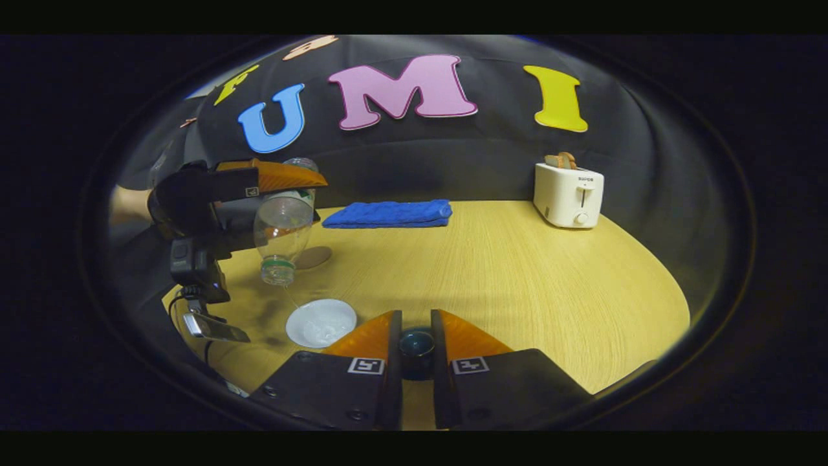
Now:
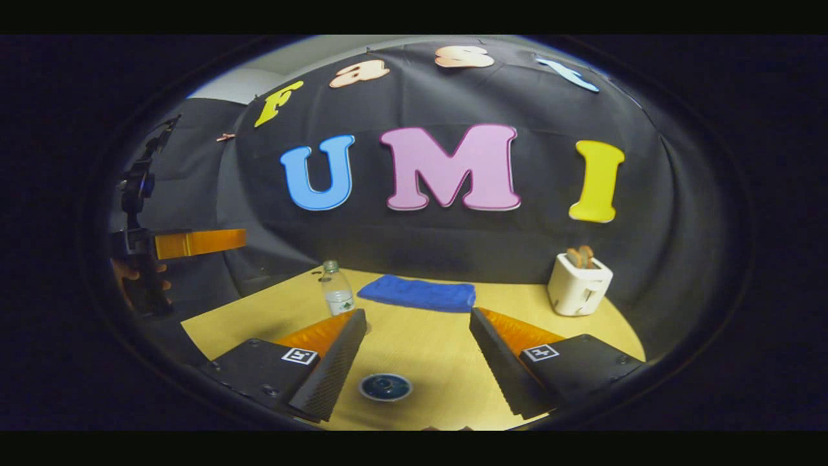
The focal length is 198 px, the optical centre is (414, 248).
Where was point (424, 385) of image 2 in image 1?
[390, 307]
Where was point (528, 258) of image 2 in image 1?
[504, 170]
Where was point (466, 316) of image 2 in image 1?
[439, 230]
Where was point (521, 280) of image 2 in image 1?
[502, 197]
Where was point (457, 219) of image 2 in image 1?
[414, 131]
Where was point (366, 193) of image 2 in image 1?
[319, 124]
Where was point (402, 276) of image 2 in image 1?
[370, 202]
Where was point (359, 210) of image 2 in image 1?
[314, 141]
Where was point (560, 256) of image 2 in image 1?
[539, 164]
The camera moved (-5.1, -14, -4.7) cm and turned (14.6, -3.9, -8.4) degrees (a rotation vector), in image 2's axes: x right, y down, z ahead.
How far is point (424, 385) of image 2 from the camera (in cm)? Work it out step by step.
Same point in image 1: (390, 307)
Lens distortion: too large to triangulate
Depth ≈ 26.9 cm
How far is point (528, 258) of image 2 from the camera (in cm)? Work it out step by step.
Same point in image 1: (504, 170)
Lens distortion: too large to triangulate
Depth ≈ 55.1 cm
